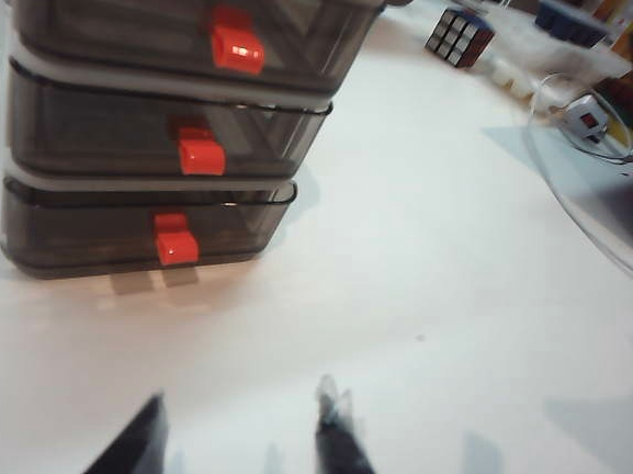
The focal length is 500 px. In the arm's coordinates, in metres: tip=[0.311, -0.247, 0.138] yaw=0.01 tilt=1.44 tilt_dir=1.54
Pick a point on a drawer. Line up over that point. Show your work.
Drawer: at (167, 101)
Going straight down, the gripper lands: below the image
Error right in the image: about -0.040 m
Error up in the image: about 0.126 m
Image right, in the arm's axes = (cos(yaw), sin(yaw)) = (cos(0.01), sin(0.01)) = (1.000, 0.010)
Image up, in the arm's axes = (-sin(yaw), cos(yaw)) = (-0.010, 1.000)
Move = error right * image right + error up * image up = -0.040 * (1.000, 0.010) + 0.126 * (-0.010, 1.000) = (-0.041, 0.126) m
Goal = tip + move = (0.311, -0.247) + (-0.041, 0.126) = (0.270, -0.121) m
Distance to move = sqrt((-0.041)^2 + 0.126^2) = 0.133 m
Already lined up (within 0.02 m)? 0.133 >= 0.02, so no
